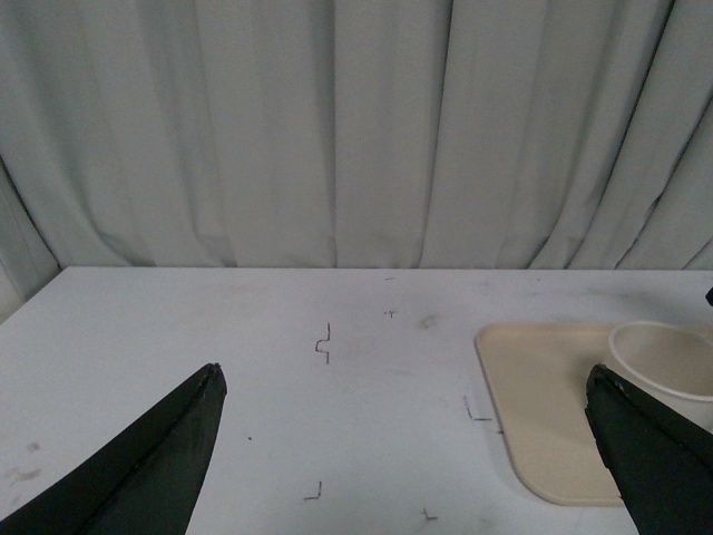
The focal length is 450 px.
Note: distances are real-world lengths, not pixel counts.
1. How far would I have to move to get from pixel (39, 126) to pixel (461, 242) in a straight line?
52.6 centimetres
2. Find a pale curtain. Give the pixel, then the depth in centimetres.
(334, 135), 51.0 centimetres
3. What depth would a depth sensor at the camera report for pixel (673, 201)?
54.5 centimetres
